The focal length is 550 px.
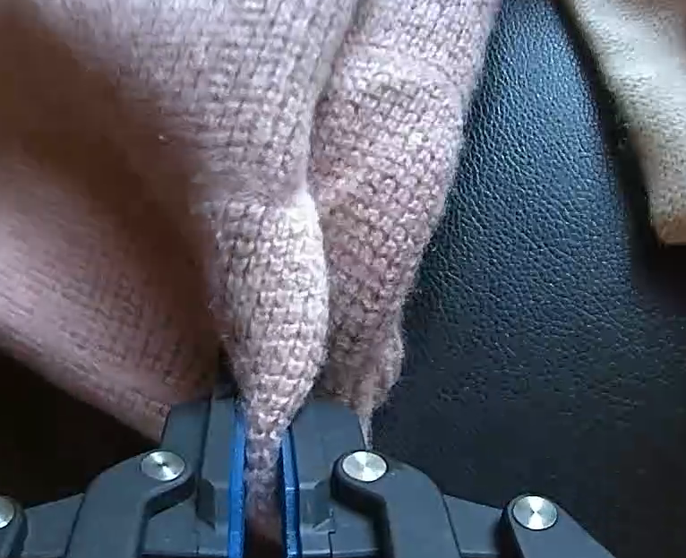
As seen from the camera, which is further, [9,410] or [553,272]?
[9,410]

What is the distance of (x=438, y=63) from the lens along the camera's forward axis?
0.12 m

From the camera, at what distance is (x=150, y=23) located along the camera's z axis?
0.10 metres

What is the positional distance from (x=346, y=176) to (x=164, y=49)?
1.84 inches

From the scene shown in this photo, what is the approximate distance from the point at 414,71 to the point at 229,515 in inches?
3.85

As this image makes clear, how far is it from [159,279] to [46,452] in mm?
91

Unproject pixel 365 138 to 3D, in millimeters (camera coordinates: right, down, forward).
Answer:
(5, -29, 113)

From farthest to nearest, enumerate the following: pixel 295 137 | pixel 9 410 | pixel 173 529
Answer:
pixel 9 410
pixel 295 137
pixel 173 529

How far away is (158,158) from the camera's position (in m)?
0.11

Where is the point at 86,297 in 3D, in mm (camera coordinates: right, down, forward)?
(-64, 6, 128)

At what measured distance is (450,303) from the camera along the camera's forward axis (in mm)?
139

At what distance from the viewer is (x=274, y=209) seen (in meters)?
0.10

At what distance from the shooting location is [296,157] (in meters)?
0.10

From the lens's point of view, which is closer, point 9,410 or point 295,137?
point 295,137

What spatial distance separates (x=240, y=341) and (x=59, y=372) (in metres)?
0.06

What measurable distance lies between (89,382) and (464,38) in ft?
0.41

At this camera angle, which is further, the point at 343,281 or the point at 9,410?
the point at 9,410

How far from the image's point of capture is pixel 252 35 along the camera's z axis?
103mm

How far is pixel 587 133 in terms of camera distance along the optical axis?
14.1 centimetres

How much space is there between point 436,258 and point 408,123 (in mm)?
41

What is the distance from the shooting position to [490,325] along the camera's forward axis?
0.13 m

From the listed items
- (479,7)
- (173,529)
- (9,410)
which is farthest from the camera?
(9,410)

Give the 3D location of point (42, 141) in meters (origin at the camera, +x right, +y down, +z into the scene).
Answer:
(-0.087, -0.039, 0.140)
